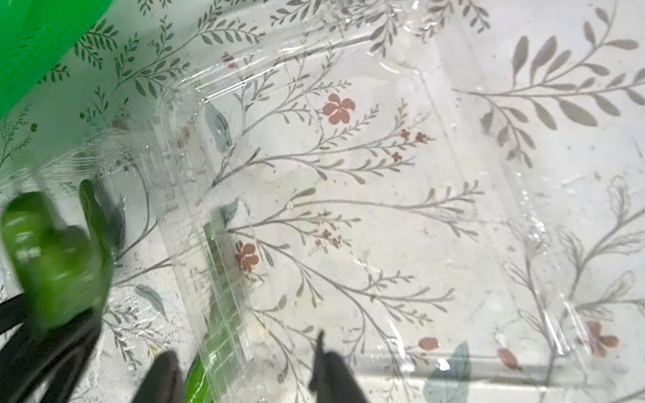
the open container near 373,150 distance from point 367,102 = 21 mm
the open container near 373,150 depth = 237 mm
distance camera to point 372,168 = 240 mm
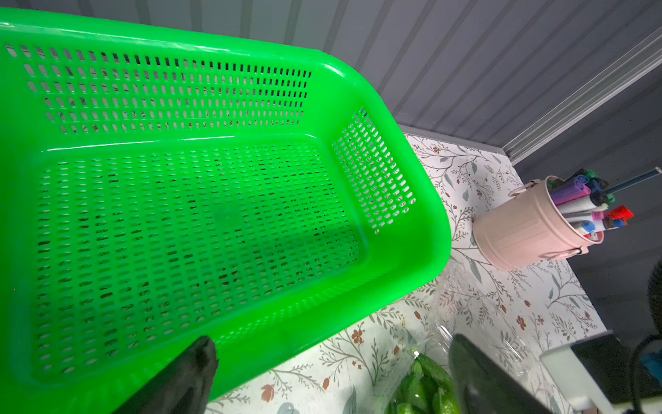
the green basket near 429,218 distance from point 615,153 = 515 mm
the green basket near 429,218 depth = 239 mm
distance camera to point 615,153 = 467 mm
